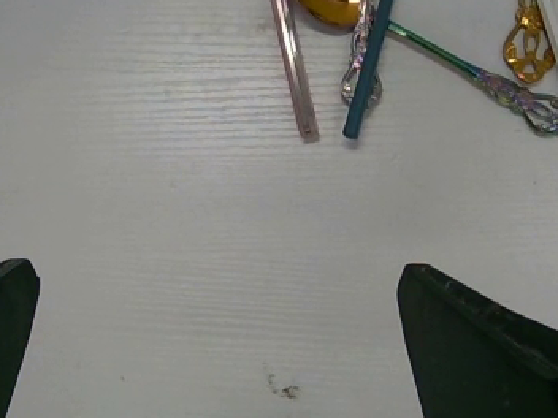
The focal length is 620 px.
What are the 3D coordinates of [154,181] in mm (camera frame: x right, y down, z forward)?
(-64, -14, 315)

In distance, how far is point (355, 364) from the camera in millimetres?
301

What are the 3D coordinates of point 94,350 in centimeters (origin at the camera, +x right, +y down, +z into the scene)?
(-9.4, 7.2, 30.9)

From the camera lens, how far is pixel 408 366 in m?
0.30

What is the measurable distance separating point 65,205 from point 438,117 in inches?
7.65

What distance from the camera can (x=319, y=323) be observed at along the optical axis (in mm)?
304

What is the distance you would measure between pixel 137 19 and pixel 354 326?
19.4 centimetres

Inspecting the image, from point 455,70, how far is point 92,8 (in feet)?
0.63

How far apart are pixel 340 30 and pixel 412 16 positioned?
37 millimetres

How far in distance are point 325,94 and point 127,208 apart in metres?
0.12

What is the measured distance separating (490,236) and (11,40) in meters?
0.27

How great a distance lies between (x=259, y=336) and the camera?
30.5 cm

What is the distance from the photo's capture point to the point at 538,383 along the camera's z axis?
8.4 centimetres

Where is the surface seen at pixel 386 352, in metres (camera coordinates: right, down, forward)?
(0.051, 0.069, 0.301)

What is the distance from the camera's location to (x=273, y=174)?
31.2cm

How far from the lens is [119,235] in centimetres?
31.3

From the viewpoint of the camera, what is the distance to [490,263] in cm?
30.2

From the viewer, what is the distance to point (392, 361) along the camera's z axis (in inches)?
11.82
